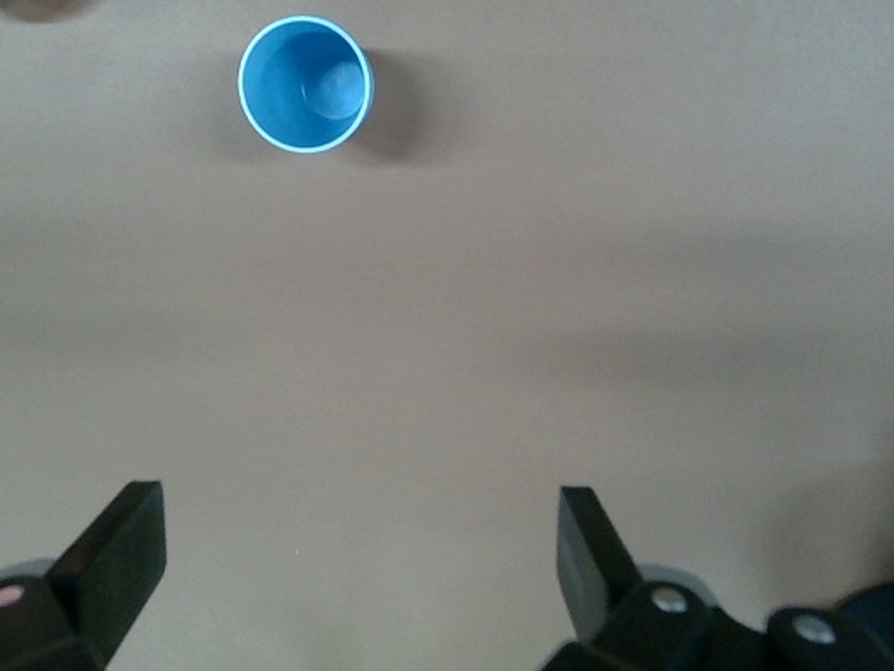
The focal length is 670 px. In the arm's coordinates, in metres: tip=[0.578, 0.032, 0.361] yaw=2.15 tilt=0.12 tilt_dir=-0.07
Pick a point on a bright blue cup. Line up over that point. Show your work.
Bright blue cup: at (305, 73)
Where the gripper would land: (426, 236)
Gap right in the picture ~ -0.087 m
Gap up in the picture ~ 0.123 m
Picture right, in the arm's axes = (cos(yaw), sin(yaw)) = (cos(2.15), sin(2.15)) = (-0.547, 0.837)
Picture up, in the arm's axes = (-sin(yaw), cos(yaw)) = (-0.837, -0.547)
Move = gap right * picture right + gap up * picture up = -0.087 * (-0.547, 0.837) + 0.123 * (-0.837, -0.547) = (-0.055, -0.140) m
Goal = tip + move = (0.578, 0.032) + (-0.055, -0.140) = (0.523, -0.108) m
Length of the move = sqrt((-0.055)**2 + (-0.140)**2) = 0.150 m
Lined up before the move (within 0.02 m)? 0.150 >= 0.02, so no
